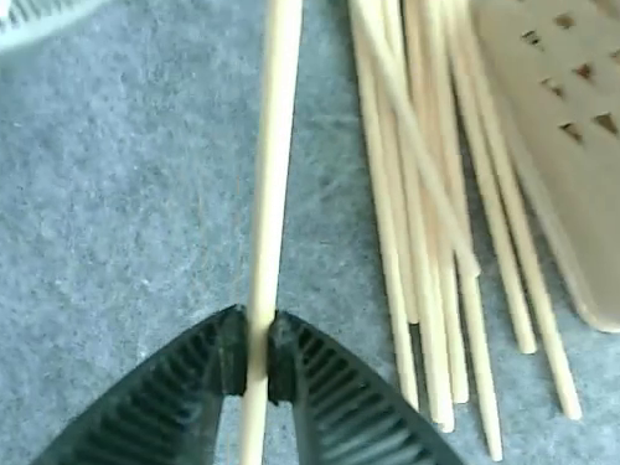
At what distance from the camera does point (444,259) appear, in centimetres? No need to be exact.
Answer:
20 centimetres.
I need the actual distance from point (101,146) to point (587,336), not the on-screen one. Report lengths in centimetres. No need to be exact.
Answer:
19 centimetres.
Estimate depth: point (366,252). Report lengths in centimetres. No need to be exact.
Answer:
20 centimetres.
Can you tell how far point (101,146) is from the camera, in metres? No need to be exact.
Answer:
0.18 metres.
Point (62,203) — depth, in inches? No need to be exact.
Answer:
7 inches.
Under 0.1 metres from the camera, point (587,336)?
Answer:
No.
